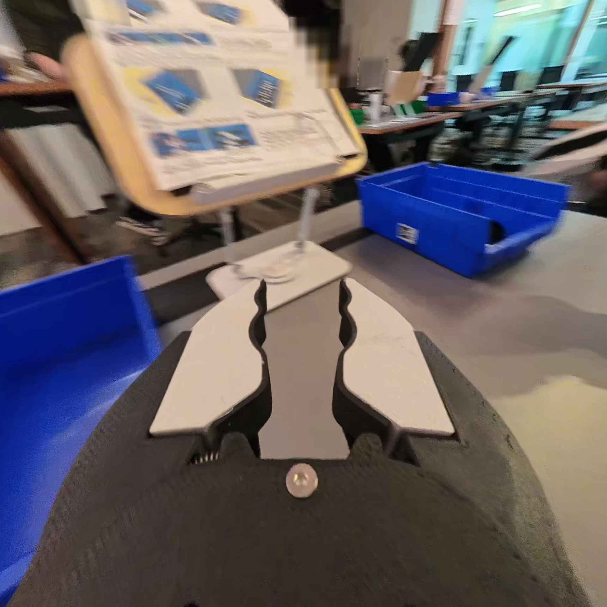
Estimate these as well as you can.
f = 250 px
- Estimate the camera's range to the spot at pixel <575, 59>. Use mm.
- Somewhere near 4451 mm.
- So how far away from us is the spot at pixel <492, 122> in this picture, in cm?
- Somewhere near 392.1 cm.
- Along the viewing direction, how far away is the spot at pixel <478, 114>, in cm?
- That's 270.7 cm.
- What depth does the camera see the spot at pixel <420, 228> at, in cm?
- It's 44.9 cm away.
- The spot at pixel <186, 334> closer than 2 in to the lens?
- no
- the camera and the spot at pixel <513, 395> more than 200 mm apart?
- yes
